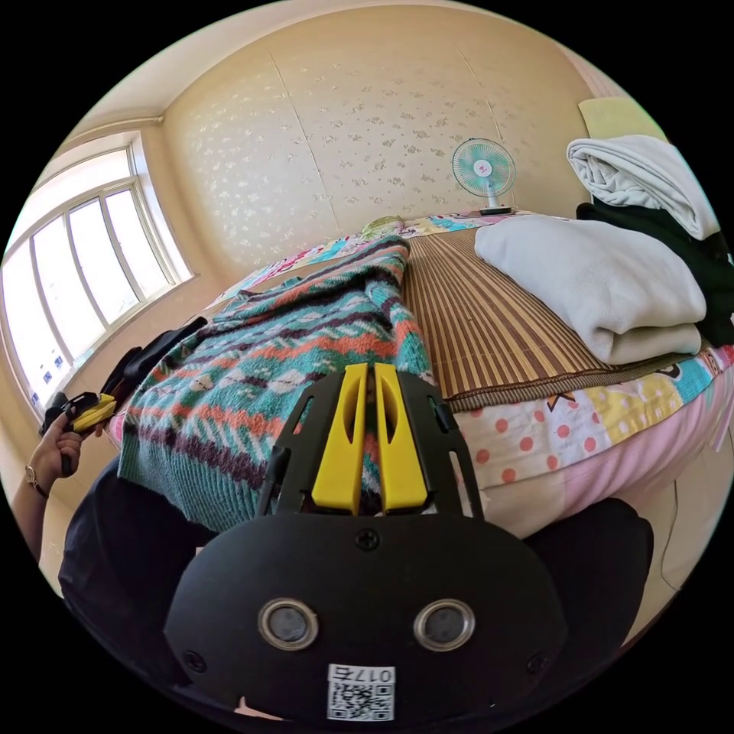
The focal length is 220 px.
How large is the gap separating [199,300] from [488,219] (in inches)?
90.91

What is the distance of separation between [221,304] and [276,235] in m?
0.995

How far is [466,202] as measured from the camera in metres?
1.199

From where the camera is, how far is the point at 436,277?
34.7 cm

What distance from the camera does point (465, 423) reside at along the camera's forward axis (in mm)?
139

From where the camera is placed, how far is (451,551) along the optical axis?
0.041 m

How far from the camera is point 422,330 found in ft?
0.773

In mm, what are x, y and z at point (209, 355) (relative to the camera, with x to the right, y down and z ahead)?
(-312, -38, 358)

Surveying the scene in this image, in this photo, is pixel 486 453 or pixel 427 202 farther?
pixel 427 202

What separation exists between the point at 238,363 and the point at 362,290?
0.206 meters

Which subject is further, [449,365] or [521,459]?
[449,365]

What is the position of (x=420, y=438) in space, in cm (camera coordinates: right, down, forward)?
(2.0, 2.4, 7.7)

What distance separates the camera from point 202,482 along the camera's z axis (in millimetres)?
147

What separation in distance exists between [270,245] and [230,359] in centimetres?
189.2

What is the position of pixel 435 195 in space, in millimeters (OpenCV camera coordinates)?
(497, -1318, 1208)

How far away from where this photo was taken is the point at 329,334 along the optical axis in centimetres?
22.7

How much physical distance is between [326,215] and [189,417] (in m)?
1.801

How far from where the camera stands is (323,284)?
33.4 cm

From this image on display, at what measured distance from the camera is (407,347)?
173 mm

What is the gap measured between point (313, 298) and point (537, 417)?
362mm

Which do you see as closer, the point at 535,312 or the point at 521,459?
the point at 521,459

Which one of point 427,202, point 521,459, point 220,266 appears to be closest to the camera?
point 521,459

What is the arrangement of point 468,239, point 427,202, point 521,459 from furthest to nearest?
1. point 427,202
2. point 468,239
3. point 521,459
